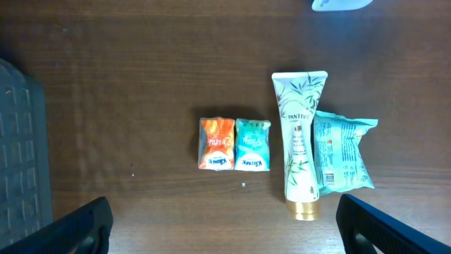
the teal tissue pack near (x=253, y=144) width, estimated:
1.9 inches
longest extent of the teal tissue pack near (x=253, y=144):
2.9 inches
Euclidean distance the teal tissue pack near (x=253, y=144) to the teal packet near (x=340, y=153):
5.0 inches
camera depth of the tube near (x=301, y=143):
12.2 inches
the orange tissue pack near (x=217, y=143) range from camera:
12.9 inches
